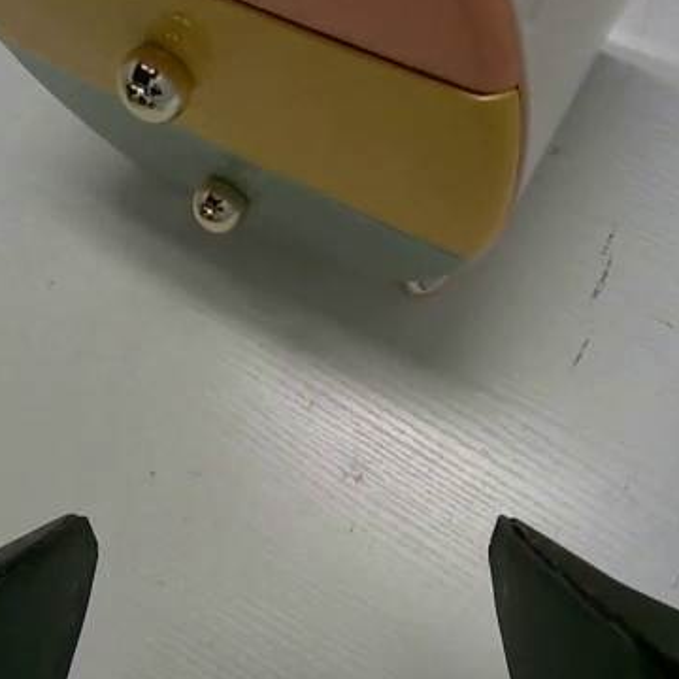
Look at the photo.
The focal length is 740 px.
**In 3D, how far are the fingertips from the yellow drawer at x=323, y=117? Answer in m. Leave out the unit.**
0.129

